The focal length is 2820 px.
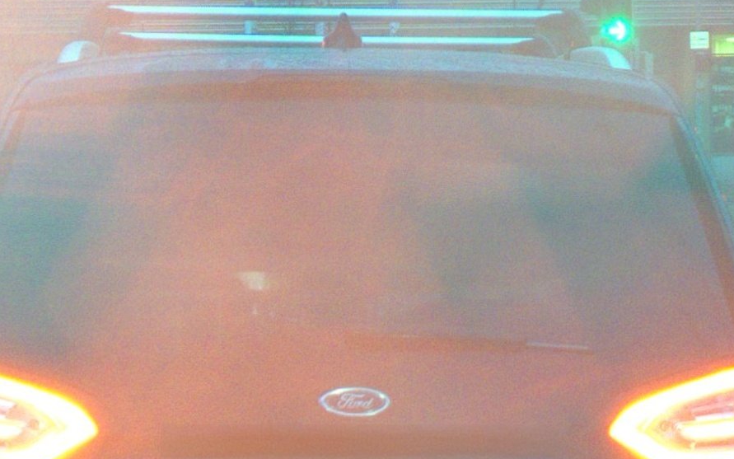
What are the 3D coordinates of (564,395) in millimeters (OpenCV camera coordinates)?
(335, 279, 4783)

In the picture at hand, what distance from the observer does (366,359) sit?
188 inches

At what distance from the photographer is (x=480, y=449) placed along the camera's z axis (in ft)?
15.5

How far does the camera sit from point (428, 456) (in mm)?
4741

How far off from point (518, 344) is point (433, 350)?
0.49 feet

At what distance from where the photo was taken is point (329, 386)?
15.6 ft

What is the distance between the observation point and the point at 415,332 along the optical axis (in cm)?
475

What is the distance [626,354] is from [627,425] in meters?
0.13

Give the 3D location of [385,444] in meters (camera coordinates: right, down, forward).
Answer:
(0.03, 0.36, 4.74)

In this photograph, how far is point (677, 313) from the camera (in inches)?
192

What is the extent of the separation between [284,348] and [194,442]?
217mm

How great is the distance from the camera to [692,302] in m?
4.77

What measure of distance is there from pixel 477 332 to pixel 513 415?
0.18 m

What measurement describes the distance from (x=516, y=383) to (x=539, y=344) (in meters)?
0.09

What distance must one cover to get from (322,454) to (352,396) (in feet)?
0.35

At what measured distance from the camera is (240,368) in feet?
15.7

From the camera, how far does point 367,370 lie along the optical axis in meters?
4.76

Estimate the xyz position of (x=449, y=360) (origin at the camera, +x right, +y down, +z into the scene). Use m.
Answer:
(0.14, 0.22, 4.73)
